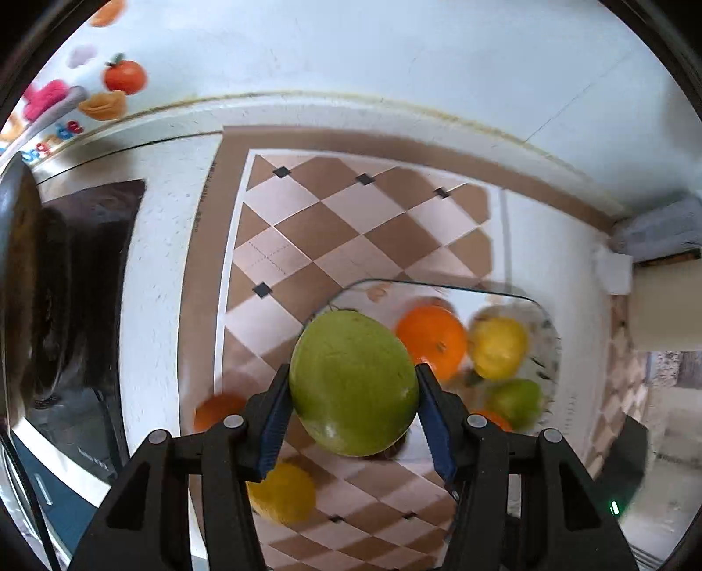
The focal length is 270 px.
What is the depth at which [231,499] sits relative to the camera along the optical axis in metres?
0.043

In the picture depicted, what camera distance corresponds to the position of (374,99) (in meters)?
0.210

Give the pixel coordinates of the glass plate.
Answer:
(543, 318)

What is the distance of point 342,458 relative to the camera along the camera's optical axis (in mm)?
225

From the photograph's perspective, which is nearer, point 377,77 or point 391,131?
point 377,77

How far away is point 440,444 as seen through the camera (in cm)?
7.2

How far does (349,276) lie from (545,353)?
22.8 centimetres

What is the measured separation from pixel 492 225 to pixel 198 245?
308 mm

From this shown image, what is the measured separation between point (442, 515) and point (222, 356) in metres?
0.304

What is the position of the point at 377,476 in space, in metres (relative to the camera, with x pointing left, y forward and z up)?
(-0.025, 0.226, -0.178)

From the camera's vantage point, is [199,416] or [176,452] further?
[199,416]

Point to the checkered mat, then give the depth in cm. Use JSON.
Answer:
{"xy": [307, 229], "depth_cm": 23.8}

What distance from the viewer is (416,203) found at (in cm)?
25.2

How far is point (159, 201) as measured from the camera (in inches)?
8.80

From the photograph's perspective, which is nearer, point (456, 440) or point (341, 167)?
point (456, 440)

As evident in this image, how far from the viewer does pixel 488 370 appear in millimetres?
199

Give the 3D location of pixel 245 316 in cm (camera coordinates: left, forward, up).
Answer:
(9.6, 22.6, -1.6)

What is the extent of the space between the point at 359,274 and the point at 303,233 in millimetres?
63

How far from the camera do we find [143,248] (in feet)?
0.715
